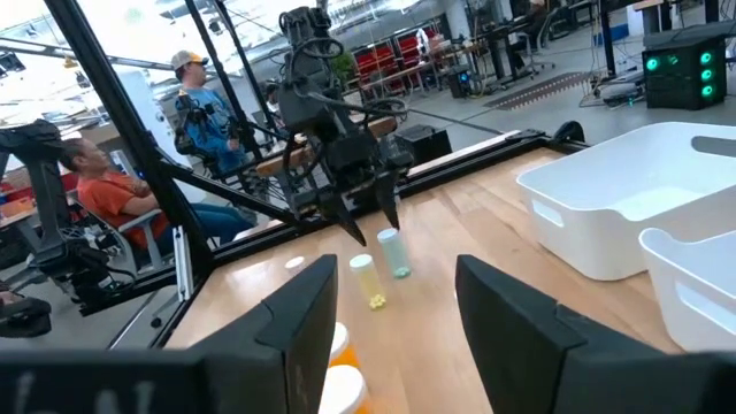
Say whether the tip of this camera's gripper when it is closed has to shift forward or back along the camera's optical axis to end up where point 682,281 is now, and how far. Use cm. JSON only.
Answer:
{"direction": "forward", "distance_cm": 10.9}

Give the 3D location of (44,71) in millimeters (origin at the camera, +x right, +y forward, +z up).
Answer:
(-2881, 3311, 1200)

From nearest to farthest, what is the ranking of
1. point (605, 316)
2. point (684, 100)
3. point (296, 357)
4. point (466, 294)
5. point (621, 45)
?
point (296, 357) < point (466, 294) < point (605, 316) < point (684, 100) < point (621, 45)

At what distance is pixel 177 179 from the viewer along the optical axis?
65.5 centimetres

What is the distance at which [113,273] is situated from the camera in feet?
2.378

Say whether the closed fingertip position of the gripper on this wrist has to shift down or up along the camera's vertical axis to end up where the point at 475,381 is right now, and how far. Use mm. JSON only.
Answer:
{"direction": "down", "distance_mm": 112}

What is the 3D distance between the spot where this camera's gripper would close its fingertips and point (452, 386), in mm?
214

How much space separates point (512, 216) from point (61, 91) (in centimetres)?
428.6

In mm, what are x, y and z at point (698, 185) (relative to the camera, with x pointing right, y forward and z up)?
(356, 399, 22)

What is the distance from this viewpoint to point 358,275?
1.328 ft

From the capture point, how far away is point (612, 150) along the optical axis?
1.390ft

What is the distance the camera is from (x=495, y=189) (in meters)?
0.596

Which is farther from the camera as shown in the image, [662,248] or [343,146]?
[343,146]

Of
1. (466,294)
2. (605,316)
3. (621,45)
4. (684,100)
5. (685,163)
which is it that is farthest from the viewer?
(621,45)

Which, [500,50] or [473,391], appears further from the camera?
[500,50]

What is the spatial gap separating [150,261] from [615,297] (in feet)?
6.940

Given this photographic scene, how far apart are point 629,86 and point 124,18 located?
4.337 meters

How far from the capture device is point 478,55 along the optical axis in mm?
4380

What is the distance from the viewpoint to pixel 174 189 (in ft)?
2.177

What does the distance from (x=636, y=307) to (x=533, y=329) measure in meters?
0.298

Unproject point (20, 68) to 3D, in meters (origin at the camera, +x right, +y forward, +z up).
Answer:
(-3.025, 3.241, 1.203)

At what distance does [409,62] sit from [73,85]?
3353 mm

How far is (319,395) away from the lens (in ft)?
0.274

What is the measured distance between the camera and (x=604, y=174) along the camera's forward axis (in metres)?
0.428

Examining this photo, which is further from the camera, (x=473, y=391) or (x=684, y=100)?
(x=684, y=100)

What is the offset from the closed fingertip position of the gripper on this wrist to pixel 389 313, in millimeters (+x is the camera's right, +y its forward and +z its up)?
(12, 279, -92)

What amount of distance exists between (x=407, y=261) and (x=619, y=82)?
11.418 feet
